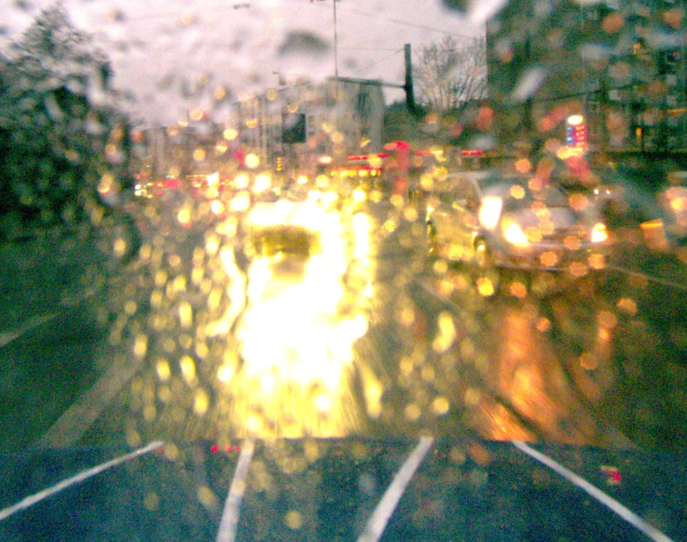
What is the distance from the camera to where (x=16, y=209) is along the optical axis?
1633 centimetres

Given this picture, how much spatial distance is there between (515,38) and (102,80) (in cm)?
6218

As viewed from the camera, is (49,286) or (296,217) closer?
(49,286)

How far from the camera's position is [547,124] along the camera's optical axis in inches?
2673

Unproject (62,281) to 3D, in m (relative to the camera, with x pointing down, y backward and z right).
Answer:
(0.22, -8.47, -4.85)

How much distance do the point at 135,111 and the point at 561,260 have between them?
1989cm

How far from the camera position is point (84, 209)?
66.8 ft

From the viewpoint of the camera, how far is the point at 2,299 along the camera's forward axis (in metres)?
7.18

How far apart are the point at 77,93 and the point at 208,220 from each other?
24.7 ft

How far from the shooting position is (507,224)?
8.54m

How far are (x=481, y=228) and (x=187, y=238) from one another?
907 centimetres

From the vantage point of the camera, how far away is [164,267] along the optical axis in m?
9.90

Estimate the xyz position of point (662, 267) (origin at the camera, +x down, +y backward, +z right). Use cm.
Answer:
(-18, -1032, 537)

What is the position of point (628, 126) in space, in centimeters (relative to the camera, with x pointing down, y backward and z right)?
(-1846, -7010, 3452)

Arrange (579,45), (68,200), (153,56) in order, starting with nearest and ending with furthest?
(68,200)
(153,56)
(579,45)

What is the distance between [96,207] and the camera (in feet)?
71.5

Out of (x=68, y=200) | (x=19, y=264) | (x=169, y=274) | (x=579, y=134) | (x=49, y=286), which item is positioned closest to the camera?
(x=49, y=286)

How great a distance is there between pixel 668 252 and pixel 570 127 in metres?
46.2

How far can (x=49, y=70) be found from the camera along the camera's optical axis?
17.5 metres

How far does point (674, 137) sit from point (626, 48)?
1469cm

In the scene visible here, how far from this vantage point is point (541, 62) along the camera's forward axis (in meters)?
66.8

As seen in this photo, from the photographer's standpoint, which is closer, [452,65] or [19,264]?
[19,264]

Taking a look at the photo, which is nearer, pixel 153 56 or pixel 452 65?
pixel 153 56
